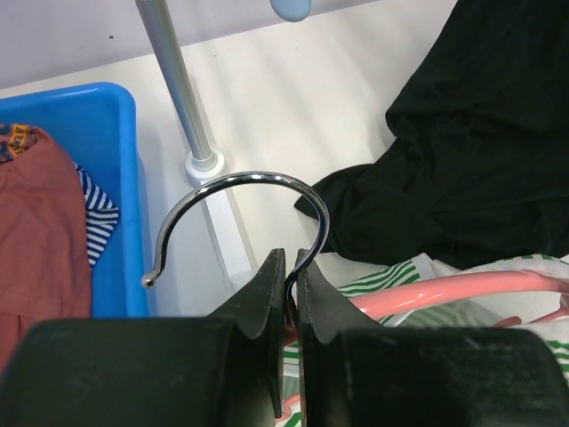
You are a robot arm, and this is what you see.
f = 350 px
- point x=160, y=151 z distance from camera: 51.1 cm
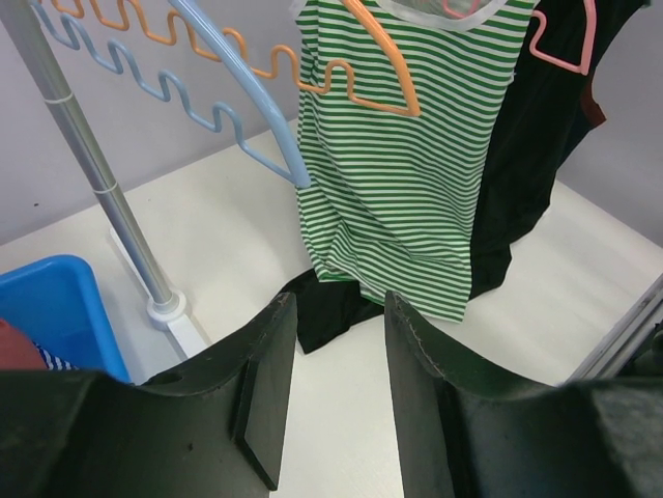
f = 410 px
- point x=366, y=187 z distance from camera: 55.2 cm
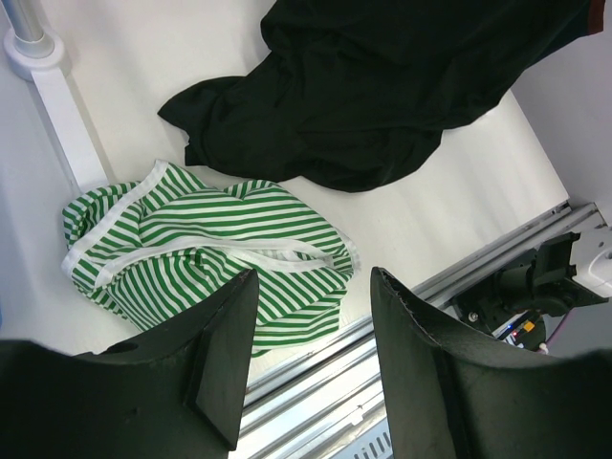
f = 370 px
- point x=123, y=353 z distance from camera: 6.7 cm
